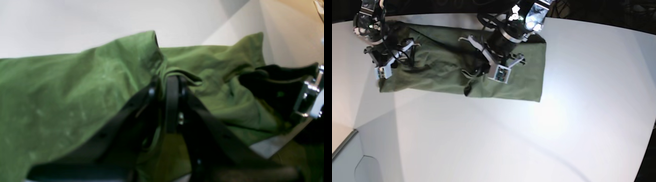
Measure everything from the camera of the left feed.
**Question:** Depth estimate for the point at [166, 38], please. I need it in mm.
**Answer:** About 202mm from the camera.

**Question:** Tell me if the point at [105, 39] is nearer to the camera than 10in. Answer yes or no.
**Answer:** Yes

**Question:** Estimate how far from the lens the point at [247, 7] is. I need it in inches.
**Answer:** That's 12.0in.

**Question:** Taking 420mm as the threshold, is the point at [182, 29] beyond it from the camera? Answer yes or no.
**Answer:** No

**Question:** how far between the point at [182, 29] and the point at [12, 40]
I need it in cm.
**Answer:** Close to 20.7cm.

